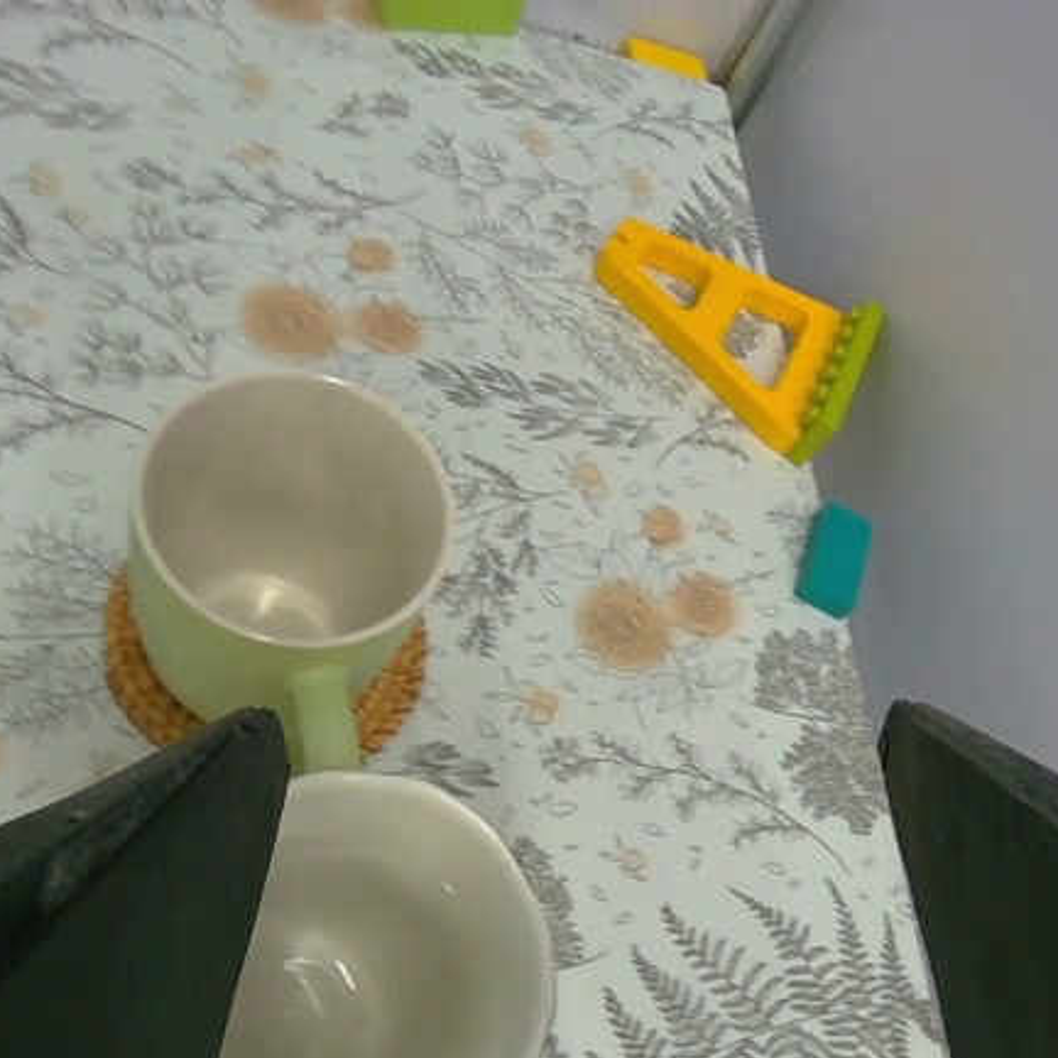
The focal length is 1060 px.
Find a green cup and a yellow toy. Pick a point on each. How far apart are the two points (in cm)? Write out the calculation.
Green cup: pixel (292, 503), depth: about 32.0 cm
Yellow toy: pixel (797, 410), depth: about 49.9 cm
Difference across the image: about 19.7 cm
Depth difference = 49.9 - 32.0 = 17.9 cm
Straight-line distance = sqrt(difference across the image^2 + depth difference^2) = sqrt(19.7^2 + 17.9^2) = 26.6 cm
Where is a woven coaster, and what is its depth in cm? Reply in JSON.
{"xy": [155, 711], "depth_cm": 33.4}
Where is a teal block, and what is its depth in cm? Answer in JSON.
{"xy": [841, 532], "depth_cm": 47.7}
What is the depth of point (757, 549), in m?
0.47
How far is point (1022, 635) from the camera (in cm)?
43.2
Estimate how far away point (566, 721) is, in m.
0.40
